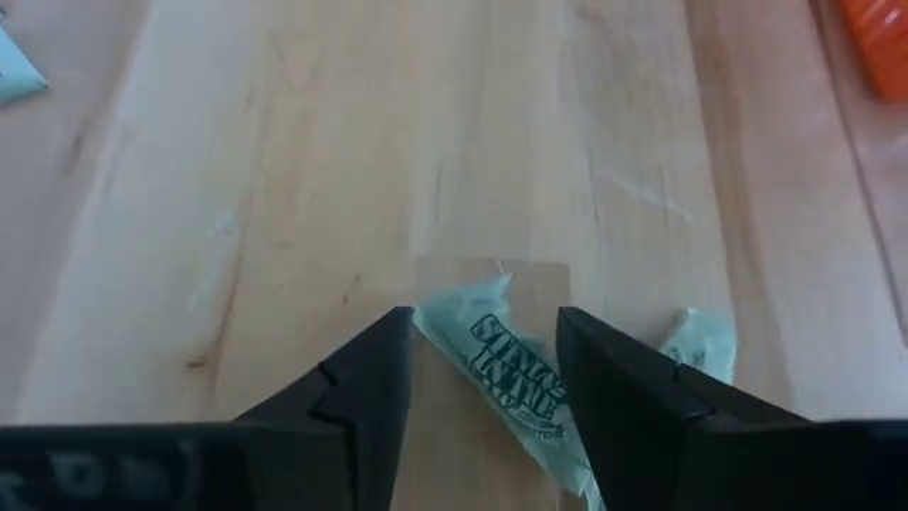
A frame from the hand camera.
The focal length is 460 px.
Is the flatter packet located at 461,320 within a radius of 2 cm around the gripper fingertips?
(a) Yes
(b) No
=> (a) Yes
